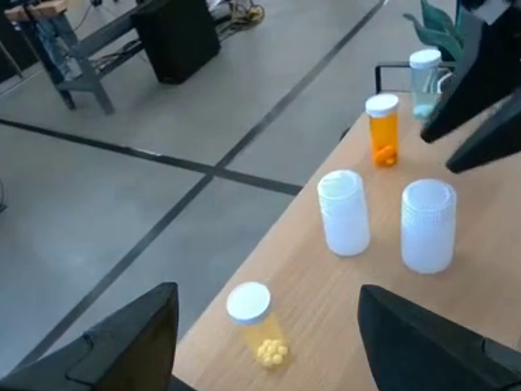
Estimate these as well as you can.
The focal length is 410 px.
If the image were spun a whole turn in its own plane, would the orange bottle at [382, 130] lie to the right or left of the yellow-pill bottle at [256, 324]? Right
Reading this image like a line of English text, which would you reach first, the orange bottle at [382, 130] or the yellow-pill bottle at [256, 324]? The yellow-pill bottle
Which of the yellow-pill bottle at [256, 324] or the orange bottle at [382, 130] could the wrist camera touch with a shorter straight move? The yellow-pill bottle
